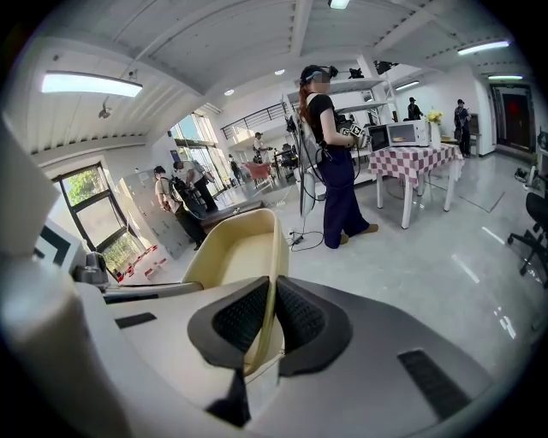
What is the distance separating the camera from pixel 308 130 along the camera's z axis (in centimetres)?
72.8

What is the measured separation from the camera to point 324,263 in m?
1.07

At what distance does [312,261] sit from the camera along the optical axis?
1144mm

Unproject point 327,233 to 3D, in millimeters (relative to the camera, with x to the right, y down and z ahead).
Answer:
(479, 164, 1122)

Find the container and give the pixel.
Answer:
(236, 252)

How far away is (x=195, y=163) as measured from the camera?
2.91m

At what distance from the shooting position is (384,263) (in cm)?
80.0

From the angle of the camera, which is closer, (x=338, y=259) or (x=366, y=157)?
(x=338, y=259)

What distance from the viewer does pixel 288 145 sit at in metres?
5.33

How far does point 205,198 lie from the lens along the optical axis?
3.13 meters

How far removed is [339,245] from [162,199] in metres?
2.54

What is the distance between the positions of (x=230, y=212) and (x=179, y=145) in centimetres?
330.1

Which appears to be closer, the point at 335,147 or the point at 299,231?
the point at 335,147

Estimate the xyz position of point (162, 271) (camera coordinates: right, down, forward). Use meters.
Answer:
(-2.052, 1.015, 1.801)

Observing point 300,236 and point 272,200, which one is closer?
point 300,236

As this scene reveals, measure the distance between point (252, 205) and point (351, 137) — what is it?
2176 mm

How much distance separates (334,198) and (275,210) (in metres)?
1.61

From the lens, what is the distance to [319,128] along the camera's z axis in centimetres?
72.1
